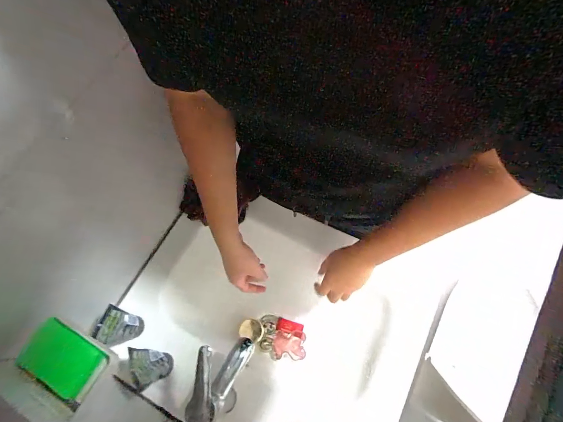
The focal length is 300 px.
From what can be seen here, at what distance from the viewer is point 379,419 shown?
54.5 centimetres

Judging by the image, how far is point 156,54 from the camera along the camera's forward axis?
33.7 cm

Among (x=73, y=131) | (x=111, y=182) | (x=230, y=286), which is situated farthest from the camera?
(x=230, y=286)

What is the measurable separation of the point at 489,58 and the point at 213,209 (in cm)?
41.2

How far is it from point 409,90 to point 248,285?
17.81 inches

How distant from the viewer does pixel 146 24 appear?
314 mm

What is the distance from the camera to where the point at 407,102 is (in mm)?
356

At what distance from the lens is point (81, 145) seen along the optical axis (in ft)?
1.646

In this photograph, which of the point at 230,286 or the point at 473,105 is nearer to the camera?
the point at 473,105

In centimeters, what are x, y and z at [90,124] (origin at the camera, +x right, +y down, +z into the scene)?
(-31.4, -14.3, 48.7)

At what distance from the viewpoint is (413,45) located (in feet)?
1.096

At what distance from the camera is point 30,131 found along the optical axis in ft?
1.387

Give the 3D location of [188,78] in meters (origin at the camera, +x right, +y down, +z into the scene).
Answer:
(-0.117, -0.166, 0.371)

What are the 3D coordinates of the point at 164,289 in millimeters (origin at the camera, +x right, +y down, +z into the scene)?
(-260, 175, 654)

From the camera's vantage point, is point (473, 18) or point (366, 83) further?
point (366, 83)

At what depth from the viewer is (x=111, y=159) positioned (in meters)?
0.547

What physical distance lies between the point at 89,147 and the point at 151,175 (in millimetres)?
133

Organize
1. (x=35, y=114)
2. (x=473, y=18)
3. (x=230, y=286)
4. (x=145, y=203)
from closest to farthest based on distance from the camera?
(x=473, y=18) → (x=35, y=114) → (x=145, y=203) → (x=230, y=286)

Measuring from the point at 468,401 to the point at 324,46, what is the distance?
79.6 centimetres

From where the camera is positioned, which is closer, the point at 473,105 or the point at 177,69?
the point at 473,105

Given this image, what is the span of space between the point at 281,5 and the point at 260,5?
0.082 ft

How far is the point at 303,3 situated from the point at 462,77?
0.652 ft

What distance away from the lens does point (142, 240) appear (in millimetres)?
638
